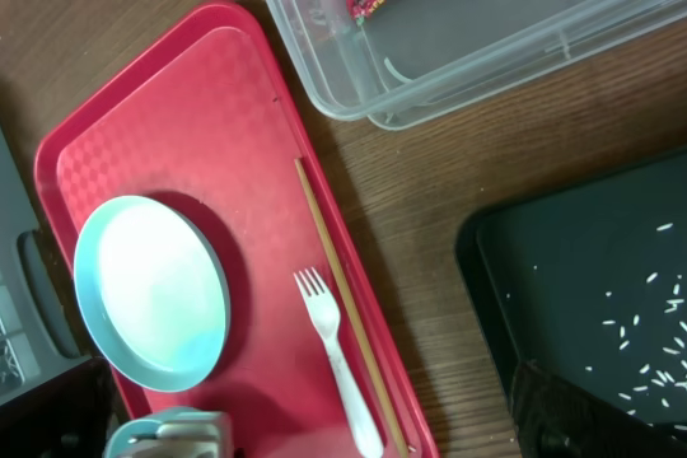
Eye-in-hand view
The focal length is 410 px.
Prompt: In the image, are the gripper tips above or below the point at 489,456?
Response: above

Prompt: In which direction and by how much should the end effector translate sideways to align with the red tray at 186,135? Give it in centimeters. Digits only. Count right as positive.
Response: -10.8

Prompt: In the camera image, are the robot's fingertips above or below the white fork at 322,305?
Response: below

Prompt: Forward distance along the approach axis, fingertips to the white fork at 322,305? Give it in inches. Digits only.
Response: 7.5

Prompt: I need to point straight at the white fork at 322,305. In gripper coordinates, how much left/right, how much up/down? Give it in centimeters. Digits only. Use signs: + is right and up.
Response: (0.7, -11.3)

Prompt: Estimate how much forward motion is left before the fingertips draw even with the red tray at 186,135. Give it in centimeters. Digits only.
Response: 27.8

